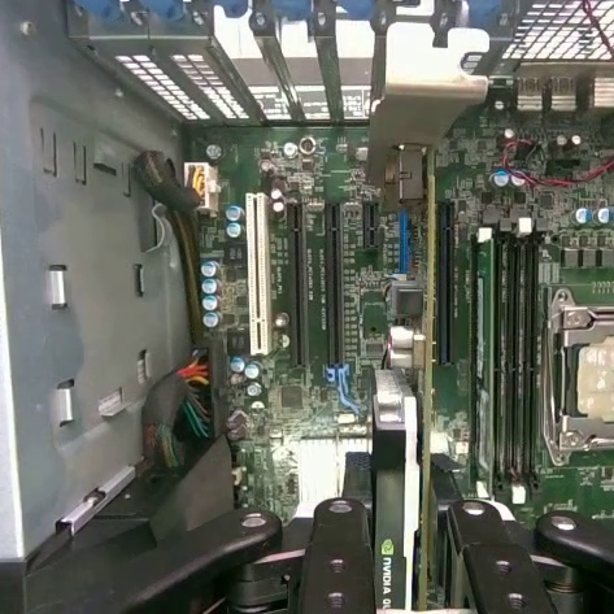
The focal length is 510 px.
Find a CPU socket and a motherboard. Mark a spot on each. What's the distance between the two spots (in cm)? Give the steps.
CPU socket: at (610, 399), depth: about 28.8 cm
Motherboard: at (596, 308), depth: about 28.7 cm
Gap across the image: about 5.2 cm
Depth gap = 28.8 - 28.7 = 0.1 cm
Distance = sqrt(gap across the image^2 + depth gap^2) = sqrt(5.2^2 + 0.1^2) = 5.2 cm
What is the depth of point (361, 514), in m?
0.104
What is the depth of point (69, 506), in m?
0.167
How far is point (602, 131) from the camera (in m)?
0.281
